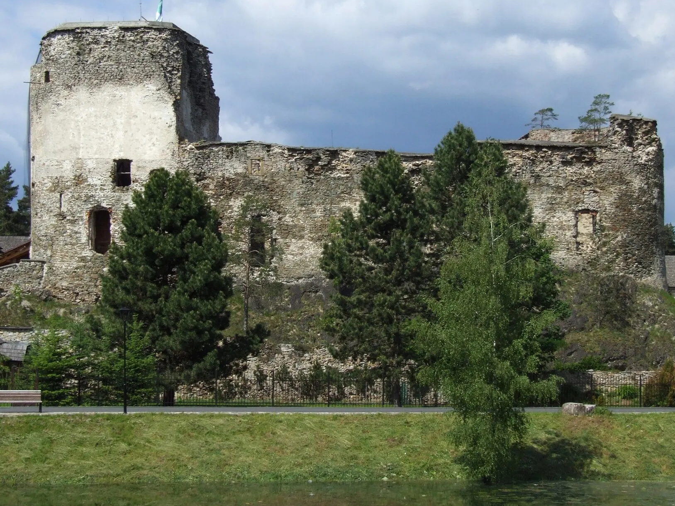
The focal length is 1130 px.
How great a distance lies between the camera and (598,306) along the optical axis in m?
44.5

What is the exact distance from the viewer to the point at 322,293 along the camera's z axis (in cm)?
4474

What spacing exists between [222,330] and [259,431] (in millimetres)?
8824

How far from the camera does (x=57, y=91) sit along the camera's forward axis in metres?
47.3

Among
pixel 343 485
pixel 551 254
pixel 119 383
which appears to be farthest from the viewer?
pixel 551 254

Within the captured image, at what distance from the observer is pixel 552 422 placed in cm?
3098

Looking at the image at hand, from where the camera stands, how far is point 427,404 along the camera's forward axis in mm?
36221

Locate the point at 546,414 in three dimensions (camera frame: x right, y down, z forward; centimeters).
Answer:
(581, 449, 3160)

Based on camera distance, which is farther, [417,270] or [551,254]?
[551,254]

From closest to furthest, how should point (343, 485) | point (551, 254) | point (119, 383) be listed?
point (343, 485)
point (119, 383)
point (551, 254)

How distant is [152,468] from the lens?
27102 mm

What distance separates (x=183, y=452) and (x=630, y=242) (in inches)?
999

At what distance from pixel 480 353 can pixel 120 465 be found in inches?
354

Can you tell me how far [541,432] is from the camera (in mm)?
30217

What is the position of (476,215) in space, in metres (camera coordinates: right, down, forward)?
(3.79, -1.04, 30.91)

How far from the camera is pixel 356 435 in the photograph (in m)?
29.4

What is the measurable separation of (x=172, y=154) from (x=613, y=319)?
19.1 m

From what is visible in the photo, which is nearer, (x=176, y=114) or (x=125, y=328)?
(x=125, y=328)

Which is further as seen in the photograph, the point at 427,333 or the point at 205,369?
the point at 205,369

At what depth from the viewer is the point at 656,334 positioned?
43.6 meters

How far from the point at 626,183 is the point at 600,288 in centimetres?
510

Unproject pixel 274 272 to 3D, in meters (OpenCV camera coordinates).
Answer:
(-2.55, 0.77, 45.61)

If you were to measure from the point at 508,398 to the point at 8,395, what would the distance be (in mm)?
13113
